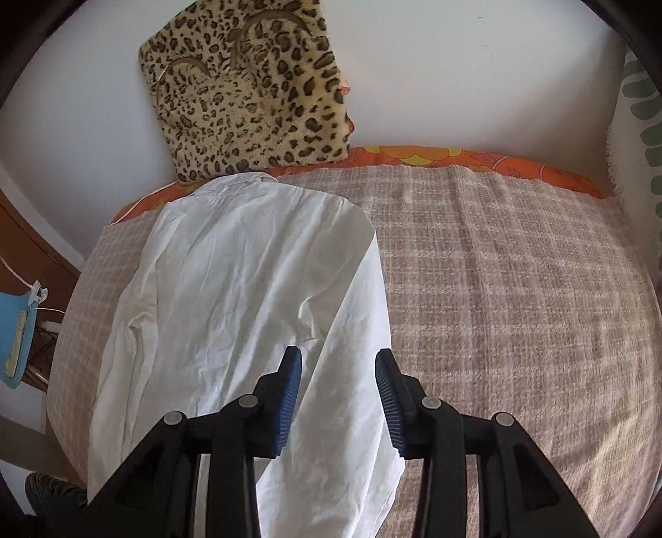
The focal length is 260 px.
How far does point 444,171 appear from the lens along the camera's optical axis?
0.294 m

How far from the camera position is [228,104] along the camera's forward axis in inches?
12.17

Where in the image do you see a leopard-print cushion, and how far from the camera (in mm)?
[248, 91], 293 mm

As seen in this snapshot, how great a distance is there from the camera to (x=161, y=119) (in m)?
0.333

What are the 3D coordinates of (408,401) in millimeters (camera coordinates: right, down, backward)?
(24, 36, -73)

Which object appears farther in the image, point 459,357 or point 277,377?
point 459,357

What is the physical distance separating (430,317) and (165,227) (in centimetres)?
37.7

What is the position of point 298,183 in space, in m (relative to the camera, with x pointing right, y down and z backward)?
(-0.049, -0.146, -0.335)

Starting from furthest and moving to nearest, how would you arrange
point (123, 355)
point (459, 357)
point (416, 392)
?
1. point (123, 355)
2. point (459, 357)
3. point (416, 392)

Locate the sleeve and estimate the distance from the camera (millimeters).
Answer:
(347,426), 124 millimeters

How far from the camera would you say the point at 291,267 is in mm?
260

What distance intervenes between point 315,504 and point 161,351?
0.759 feet

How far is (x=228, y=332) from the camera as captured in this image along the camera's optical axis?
9.38 inches

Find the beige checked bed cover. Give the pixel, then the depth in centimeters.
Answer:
[496, 290], 20.7 centimeters

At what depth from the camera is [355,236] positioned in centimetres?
25.9

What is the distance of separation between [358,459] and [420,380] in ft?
0.298

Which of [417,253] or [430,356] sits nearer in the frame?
[430,356]

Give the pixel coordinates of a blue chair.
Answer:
(14,330)

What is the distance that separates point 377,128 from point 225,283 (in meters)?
0.342

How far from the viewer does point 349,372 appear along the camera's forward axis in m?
0.133

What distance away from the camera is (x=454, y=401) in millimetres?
171
